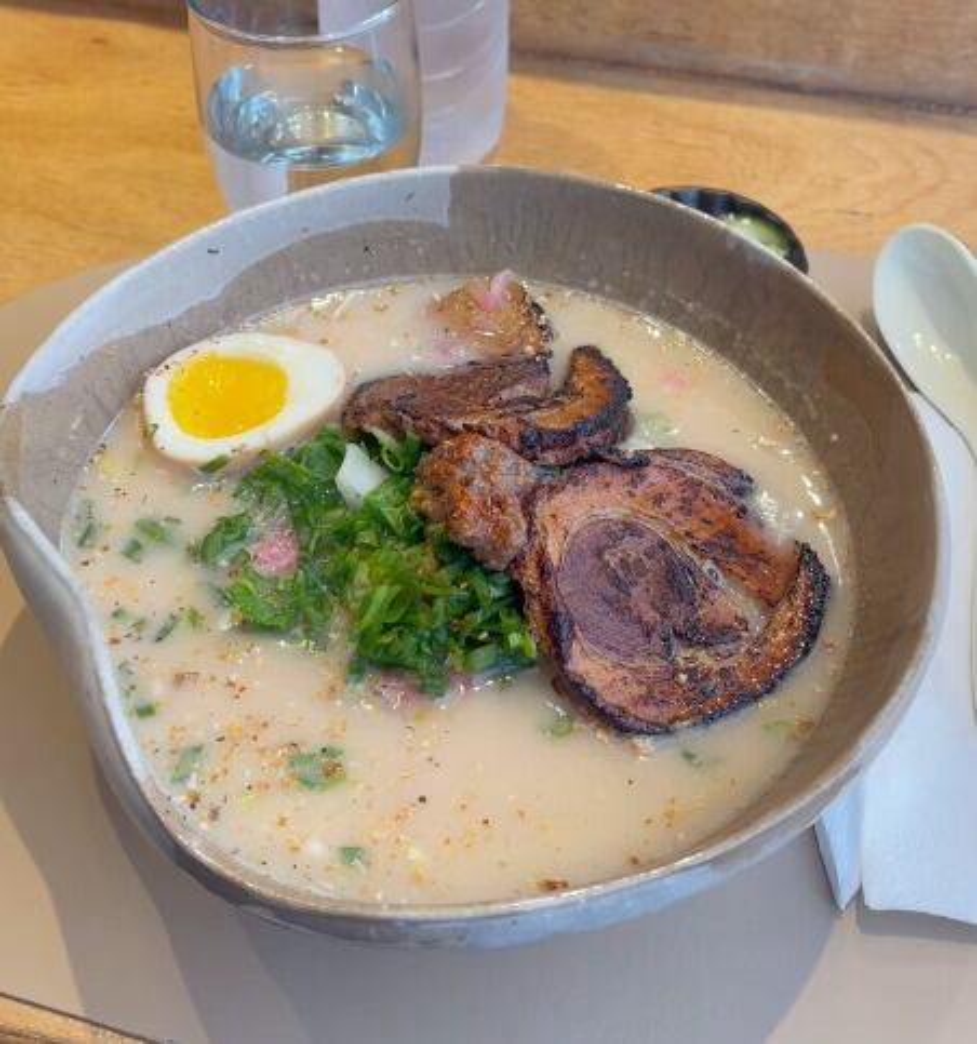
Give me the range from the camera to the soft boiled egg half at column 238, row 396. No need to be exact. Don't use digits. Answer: Fifty-seven centimetres.
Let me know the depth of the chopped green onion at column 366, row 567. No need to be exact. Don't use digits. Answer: Fifty-one centimetres.
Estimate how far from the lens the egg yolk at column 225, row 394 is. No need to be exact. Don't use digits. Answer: Fifty-six centimetres.
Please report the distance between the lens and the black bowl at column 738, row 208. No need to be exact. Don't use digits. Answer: Sixty-four centimetres.
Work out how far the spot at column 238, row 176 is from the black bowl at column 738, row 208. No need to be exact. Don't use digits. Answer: Sixteen centimetres.
